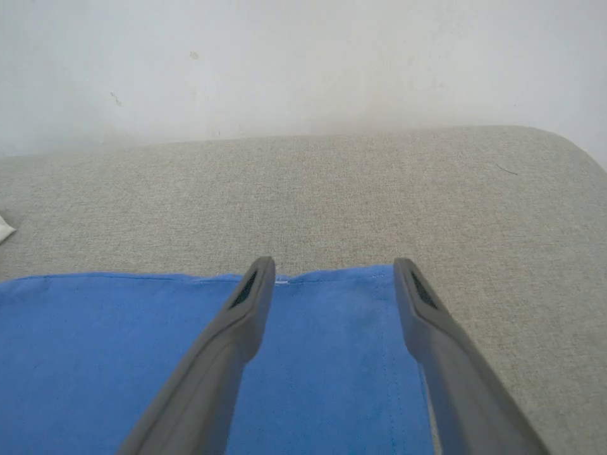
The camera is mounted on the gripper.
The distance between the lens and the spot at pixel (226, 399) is seven centimetres.
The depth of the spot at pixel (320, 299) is twenty centimetres.
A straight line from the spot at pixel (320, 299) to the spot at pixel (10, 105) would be fifty-three centimetres long.
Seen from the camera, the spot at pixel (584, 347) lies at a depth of seventeen centimetres.
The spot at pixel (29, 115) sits forty-seven centimetres from the camera.
